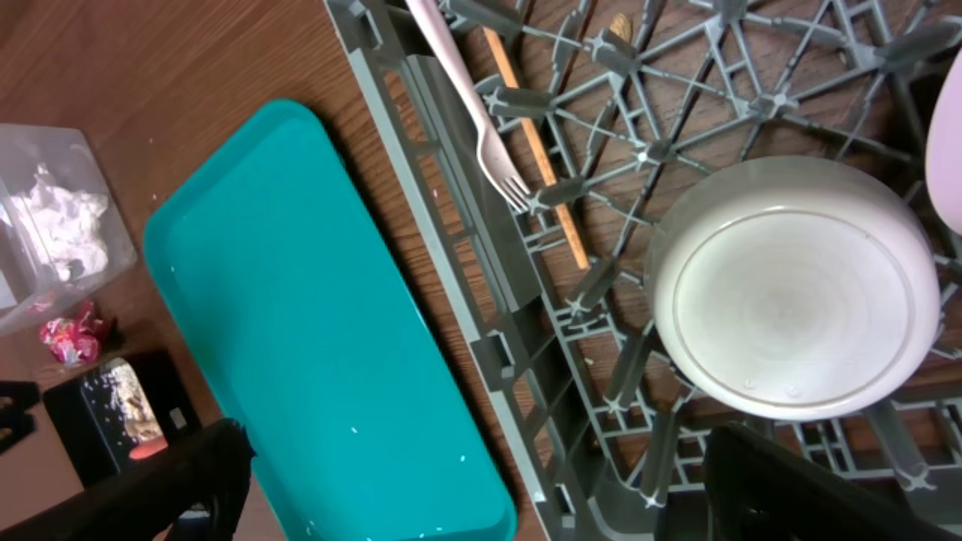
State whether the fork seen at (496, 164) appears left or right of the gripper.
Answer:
right
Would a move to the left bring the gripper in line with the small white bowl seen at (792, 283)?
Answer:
no
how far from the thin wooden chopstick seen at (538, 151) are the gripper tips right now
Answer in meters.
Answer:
0.220 meters
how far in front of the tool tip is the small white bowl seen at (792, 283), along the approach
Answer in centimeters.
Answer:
9.7 centimeters
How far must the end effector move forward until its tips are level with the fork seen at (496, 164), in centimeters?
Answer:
23.1 centimeters
